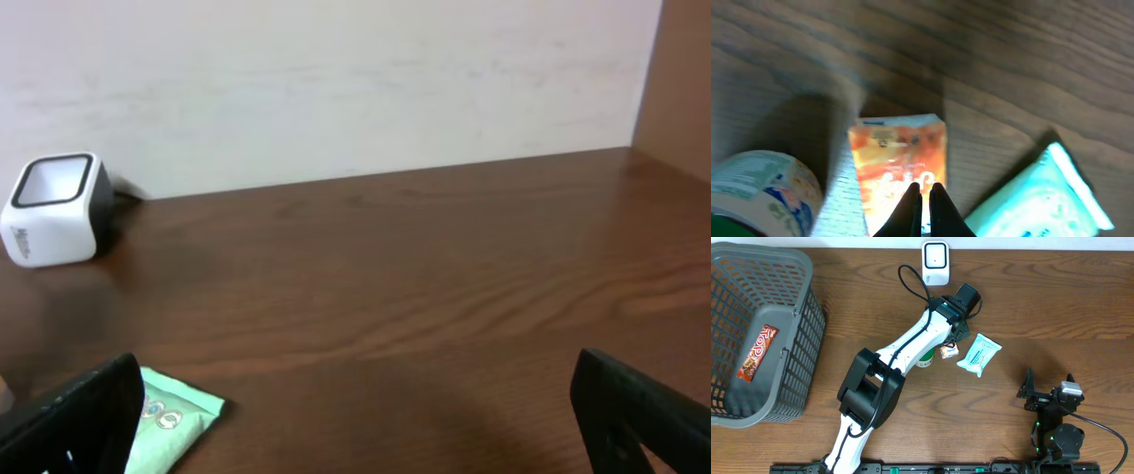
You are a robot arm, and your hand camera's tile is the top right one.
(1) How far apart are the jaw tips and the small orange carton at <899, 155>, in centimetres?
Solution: 2.7 centimetres
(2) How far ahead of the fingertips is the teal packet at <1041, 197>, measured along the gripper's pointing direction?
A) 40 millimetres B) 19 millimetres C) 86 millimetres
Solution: A
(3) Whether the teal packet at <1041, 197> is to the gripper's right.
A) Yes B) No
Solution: A
